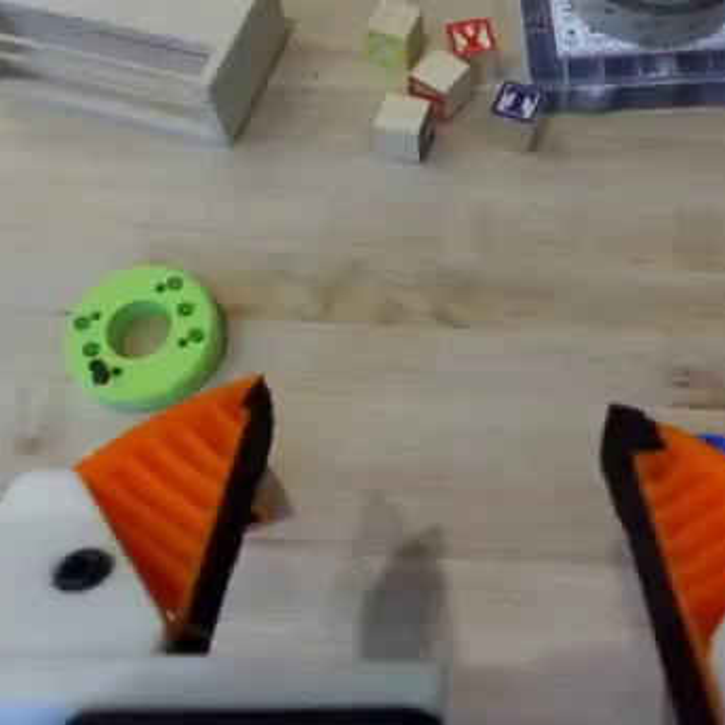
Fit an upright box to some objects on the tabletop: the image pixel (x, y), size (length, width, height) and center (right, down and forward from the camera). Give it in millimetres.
green plastic ring: [192, 350]; [89, 86, 20]; [-124, -11, 465] mm
wooden letter block: [403, 129]; [34, 31, 32]; [28, -150, 503] mm
wooden letter block: [517, 108]; [32, 31, 31]; [101, -157, 499] mm
wooden letter block: [441, 76]; [35, 33, 31]; [52, -181, 515] mm

